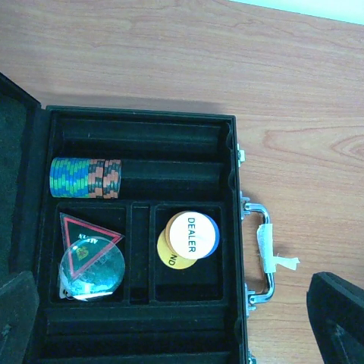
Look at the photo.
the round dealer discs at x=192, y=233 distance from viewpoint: 300 millimeters
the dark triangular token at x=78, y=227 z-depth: 293 millimeters
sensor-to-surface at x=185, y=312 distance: 292 millimeters
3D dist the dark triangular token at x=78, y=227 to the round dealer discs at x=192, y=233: 115 millimeters
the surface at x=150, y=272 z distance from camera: 293 millimeters
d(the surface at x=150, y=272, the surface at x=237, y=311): 91 millimeters
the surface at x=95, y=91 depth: 346 millimeters
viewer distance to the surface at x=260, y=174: 357 millimeters
